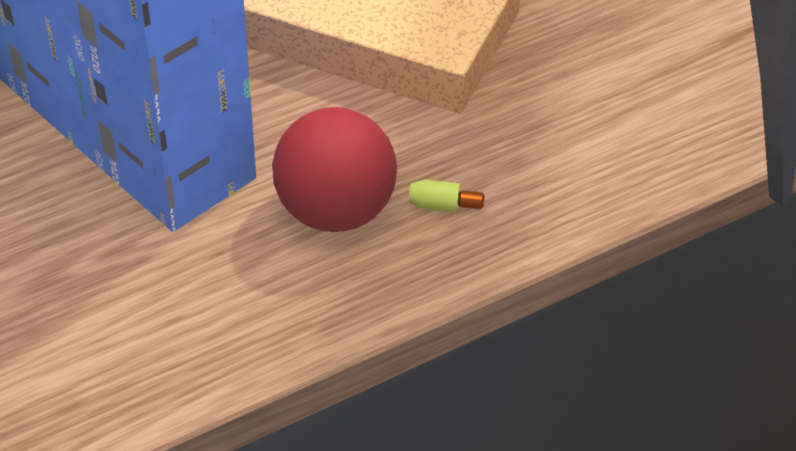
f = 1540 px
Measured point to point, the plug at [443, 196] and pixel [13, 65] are 254 mm apart.
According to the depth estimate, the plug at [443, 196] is 822 mm from the camera.
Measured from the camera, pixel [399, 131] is 873 mm away.
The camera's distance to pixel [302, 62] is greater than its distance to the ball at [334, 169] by 129 mm.
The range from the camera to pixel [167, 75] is 741 mm.
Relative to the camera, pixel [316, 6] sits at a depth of 895 mm.
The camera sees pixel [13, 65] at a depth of 864 mm.
